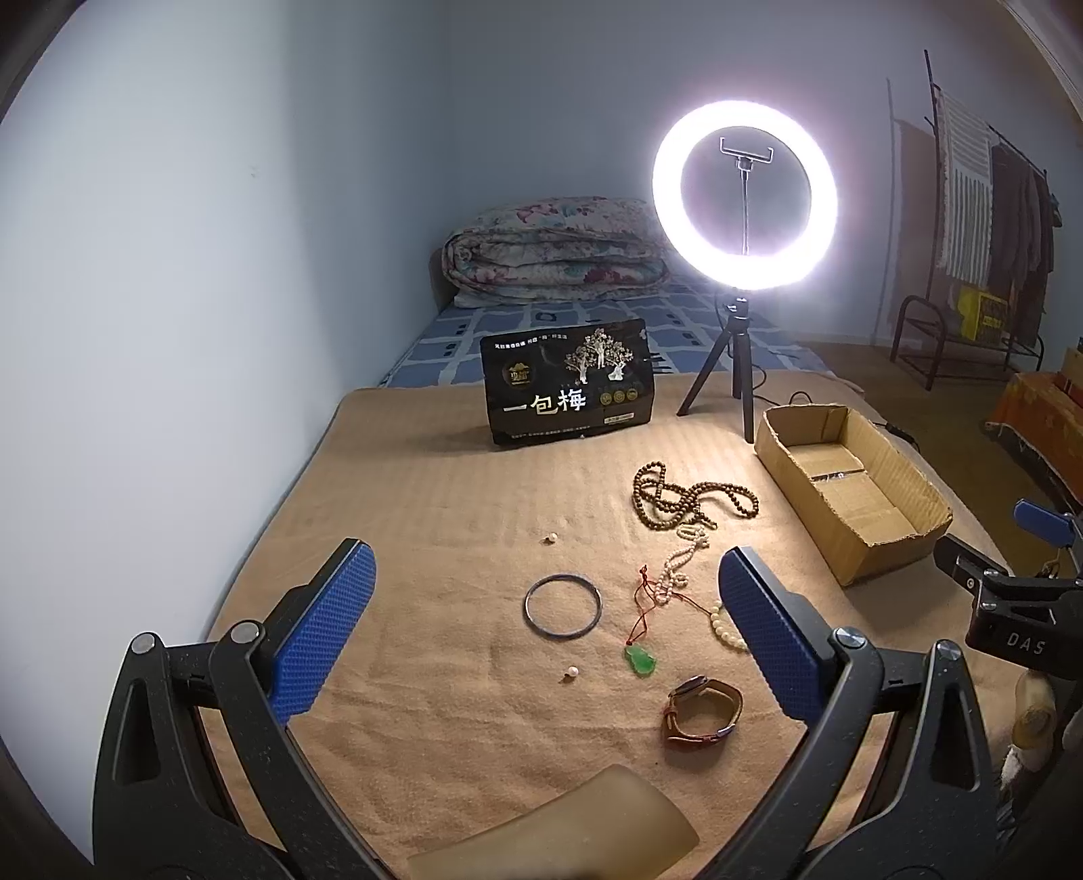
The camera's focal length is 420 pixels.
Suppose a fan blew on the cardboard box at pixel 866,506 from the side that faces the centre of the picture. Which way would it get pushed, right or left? right
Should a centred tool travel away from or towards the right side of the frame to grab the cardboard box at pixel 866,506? towards
